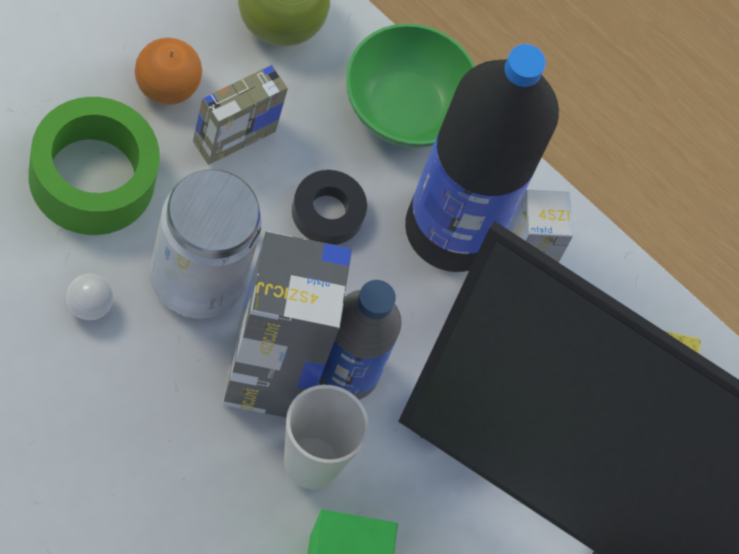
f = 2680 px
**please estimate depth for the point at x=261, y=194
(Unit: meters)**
2.39 meters

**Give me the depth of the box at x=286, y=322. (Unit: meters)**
2.13 meters

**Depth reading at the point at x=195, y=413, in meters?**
2.29 meters

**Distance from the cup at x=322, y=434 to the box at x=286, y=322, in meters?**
0.19 meters

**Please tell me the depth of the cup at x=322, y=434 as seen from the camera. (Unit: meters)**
2.29 meters

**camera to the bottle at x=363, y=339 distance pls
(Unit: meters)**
2.21 meters

